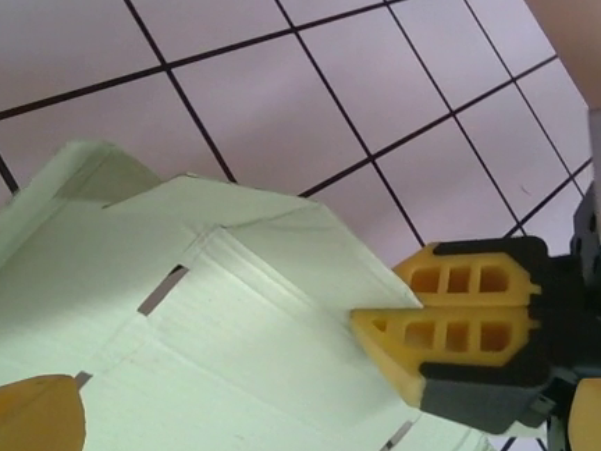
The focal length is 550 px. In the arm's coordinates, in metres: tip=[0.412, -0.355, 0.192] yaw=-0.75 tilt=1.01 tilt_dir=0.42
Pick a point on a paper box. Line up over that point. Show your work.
Paper box: pixel (242, 416)
Spot straight below the gripper: (132, 430)
Offset right in the picture ≈ 0.041 m
Offset up in the picture ≈ 0.006 m
Picture right, in the arm's axes = (cos(yaw), sin(yaw)) = (cos(-0.75), sin(-0.75)) = (0.732, -0.682)
Picture up, in the arm's axes = (-sin(yaw), cos(yaw)) = (0.682, 0.732)
Move = offset right × picture right + offset up × picture up = 0.041 × (0.732, -0.682) + 0.006 × (0.682, 0.732) = (0.034, -0.024) m
New position = tip + move = (0.412, -0.355) + (0.034, -0.024) = (0.446, -0.379) m
Distance to move = √(0.034² + (-0.024)²) = 0.042 m
Lined up already (within 0.02 m)? 0.042 ≥ 0.02, so no
